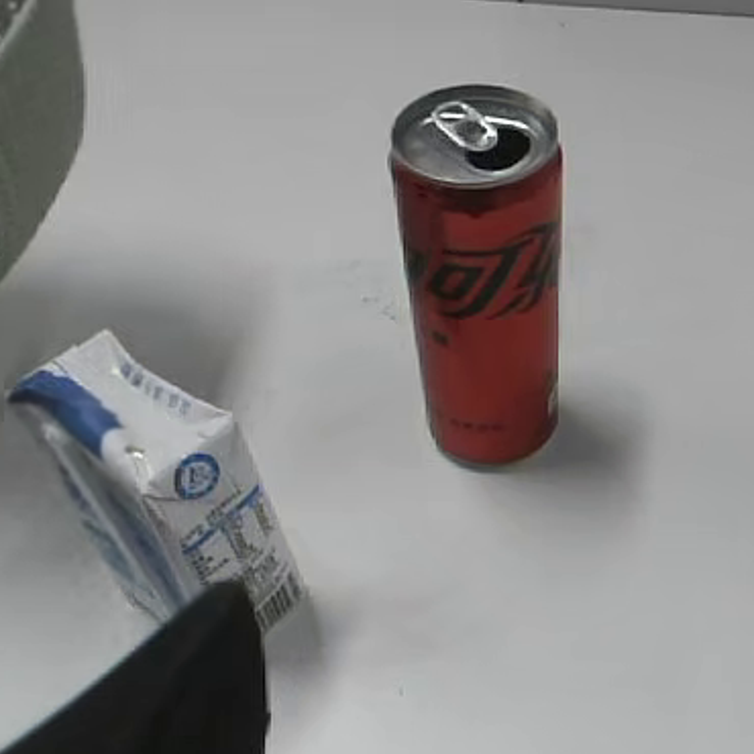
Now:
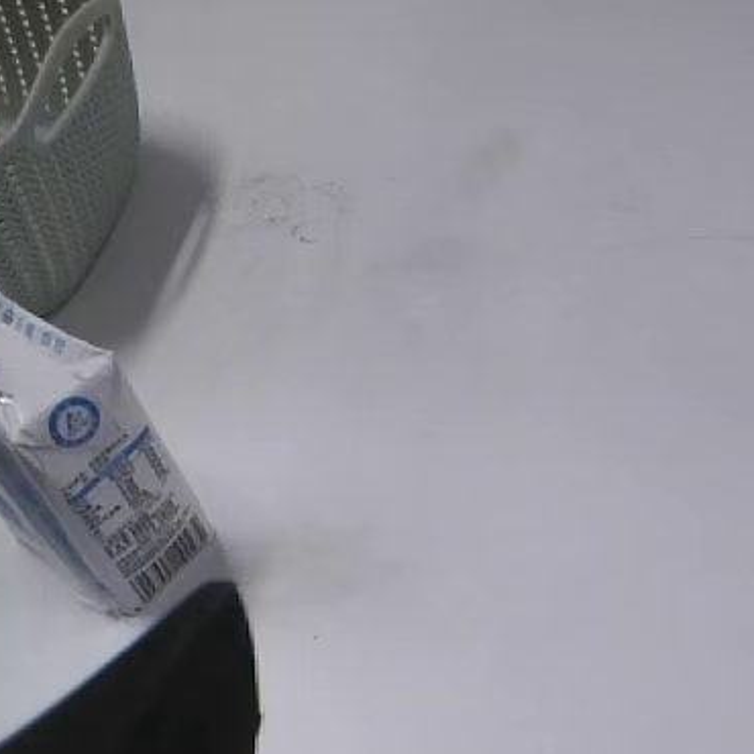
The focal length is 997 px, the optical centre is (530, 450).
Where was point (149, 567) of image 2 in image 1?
hidden
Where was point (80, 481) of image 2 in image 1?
[196, 533]
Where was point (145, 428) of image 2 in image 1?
[256, 486]
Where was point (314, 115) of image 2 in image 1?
hidden
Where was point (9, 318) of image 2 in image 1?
[138, 382]
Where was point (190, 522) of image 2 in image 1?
[287, 579]
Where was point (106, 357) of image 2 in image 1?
[227, 418]
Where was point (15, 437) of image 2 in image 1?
[144, 488]
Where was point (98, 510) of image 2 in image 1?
[209, 561]
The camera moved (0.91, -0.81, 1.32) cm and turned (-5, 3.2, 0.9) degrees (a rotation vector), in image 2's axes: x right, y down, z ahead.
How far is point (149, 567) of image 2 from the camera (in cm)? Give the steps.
Same point in image 1: hidden, so can't triangulate
Estimated depth ≈ 32.0 cm
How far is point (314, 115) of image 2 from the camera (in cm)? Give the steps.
Same point in image 1: hidden, so can't triangulate
Estimated depth ≈ 48.1 cm
